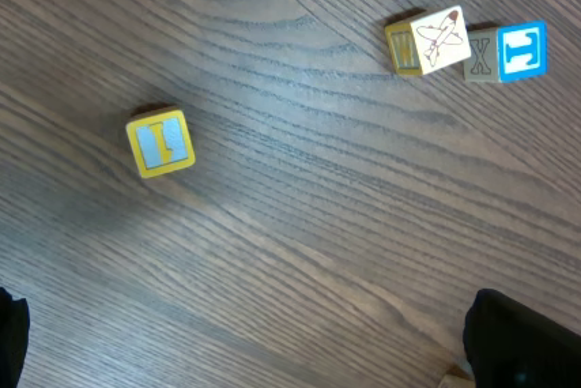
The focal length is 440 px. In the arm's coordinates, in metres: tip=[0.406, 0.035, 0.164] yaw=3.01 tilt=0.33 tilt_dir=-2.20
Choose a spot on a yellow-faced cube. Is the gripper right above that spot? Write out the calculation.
Yellow-faced cube: at (157, 130)
Going straight down, the gripper lands at: (182, 167)
Gap right in the picture ≈ -0.014 m
Gap up in the picture ≈ 0.025 m
Picture right, in the arm's axes = (cos(yaw), sin(yaw)) = (cos(3.01), sin(3.01)) = (-0.991, 0.131)
Picture up, in the arm's axes = (-sin(yaw), cos(yaw)) = (-0.131, -0.991)
Move = gap right × picture right + gap up × picture up = -0.014 × (-0.991, 0.131) + 0.025 × (-0.131, -0.991) = (0.011, -0.027) m
New position = tip + move = (0.406, 0.035) + (0.011, -0.027) = (0.417, 0.008) m
Length of the move = √(0.011² + (-0.027)²) = 0.029 m
Lined up (within 0.02 m)? 0.029 ≥ 0.02, so no
